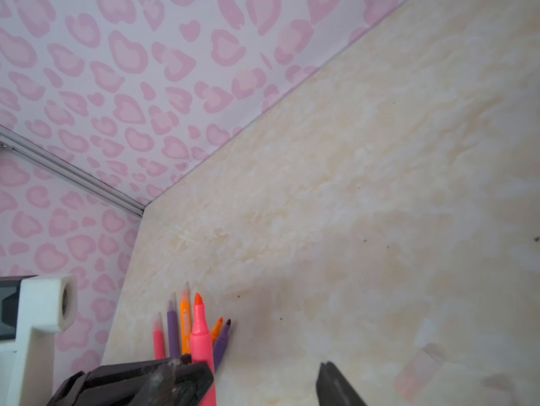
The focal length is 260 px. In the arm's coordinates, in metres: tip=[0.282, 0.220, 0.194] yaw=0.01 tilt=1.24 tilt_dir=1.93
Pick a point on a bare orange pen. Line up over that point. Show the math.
Bare orange pen: at (219, 325)
Where the gripper would land: (403, 404)
Gap right in the image ≈ -0.208 m
Gap up in the image ≈ 0.100 m
Image right, in the arm's axes = (cos(yaw), sin(yaw)) = (cos(0.01), sin(0.01)) = (1.000, 0.010)
Image up, in the arm's axes = (-sin(yaw), cos(yaw)) = (-0.010, 1.000)
Move = gap right × image right + gap up × image up = -0.208 × (1.000, 0.010) + 0.100 × (-0.010, 1.000) = (-0.209, 0.098) m
New position = tip + move = (0.282, 0.220) + (-0.209, 0.098) = (0.073, 0.318) m
Distance to move = √((-0.209)² + 0.098²) = 0.231 m
Already lined up (within 0.02 m)? 0.231 ≥ 0.02, so no
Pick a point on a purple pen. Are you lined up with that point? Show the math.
Purple pen: at (173, 328)
Where the gripper would land: (403, 404)
Gap right in the image ≈ -0.320 m
Gap up in the image ≈ 0.117 m
Image right, in the arm's axes = (cos(yaw), sin(yaw)) = (cos(0.01), sin(0.01)) = (1.000, 0.010)
Image up, in the arm's axes = (-sin(yaw), cos(yaw)) = (-0.010, 1.000)
Move = gap right × image right + gap up × image up = -0.320 × (1.000, 0.010) + 0.117 × (-0.010, 1.000) = (-0.321, 0.114) m
New position = tip + move = (0.282, 0.220) + (-0.321, 0.114) = (-0.039, 0.334) m
Distance to move = √((-0.321)² + 0.114²) = 0.341 m
Lined up (within 0.02 m)? 0.341 ≥ 0.02, so no
